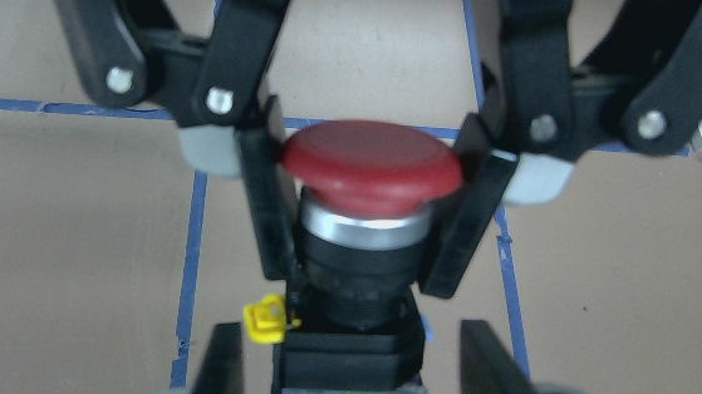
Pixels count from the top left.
alignment offset from the gripper's centerline to the button at (369, 170) (meters; count right and up as positive): 0.001, 0.057
